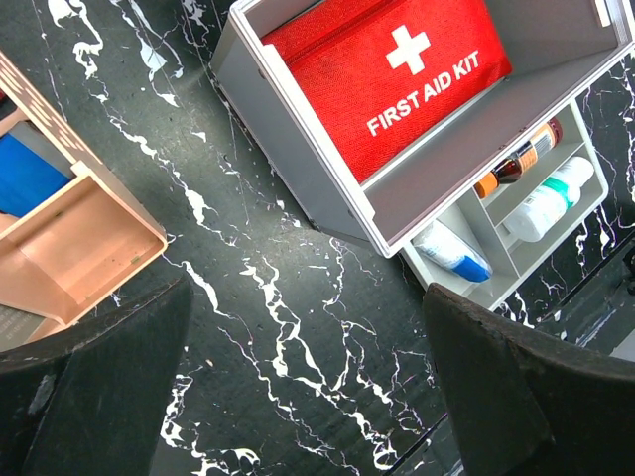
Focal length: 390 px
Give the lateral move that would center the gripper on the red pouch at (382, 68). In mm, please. 57 millimeters to the right
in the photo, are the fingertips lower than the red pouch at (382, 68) Yep
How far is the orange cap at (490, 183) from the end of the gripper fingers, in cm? 27.8 centimeters
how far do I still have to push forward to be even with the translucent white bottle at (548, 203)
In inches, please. 7.5 inches
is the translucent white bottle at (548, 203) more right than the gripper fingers Yep
